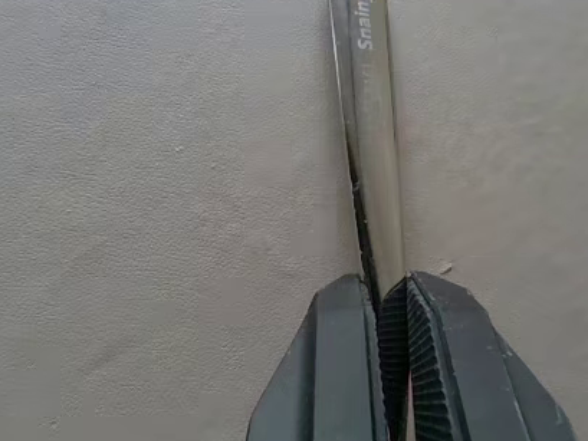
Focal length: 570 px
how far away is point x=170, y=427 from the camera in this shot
I'd say 10.5 cm.
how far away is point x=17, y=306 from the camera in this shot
I'd say 11.2 cm.
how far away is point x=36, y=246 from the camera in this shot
I'd say 11.5 cm.
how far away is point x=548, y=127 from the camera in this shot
I'd say 11.5 cm.
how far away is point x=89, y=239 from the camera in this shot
I'd say 11.4 cm.
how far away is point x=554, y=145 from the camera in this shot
I'd say 11.4 cm.
